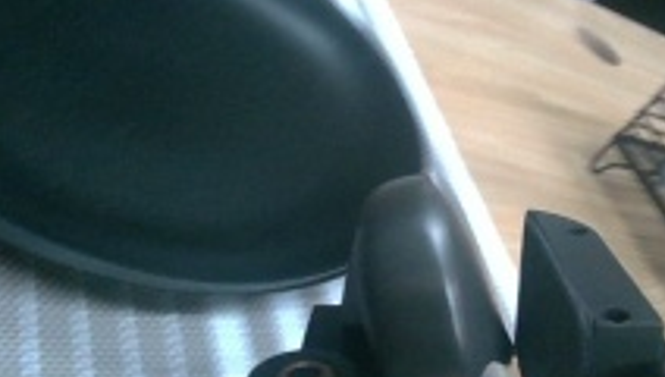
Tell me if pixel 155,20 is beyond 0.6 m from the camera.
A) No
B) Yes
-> A
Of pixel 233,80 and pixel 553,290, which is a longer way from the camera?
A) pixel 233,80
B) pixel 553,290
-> A
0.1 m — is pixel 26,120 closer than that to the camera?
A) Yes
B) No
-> B
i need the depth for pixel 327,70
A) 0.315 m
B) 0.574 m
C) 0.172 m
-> A
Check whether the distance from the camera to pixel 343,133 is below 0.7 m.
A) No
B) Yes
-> B
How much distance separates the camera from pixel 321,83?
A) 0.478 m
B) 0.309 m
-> B
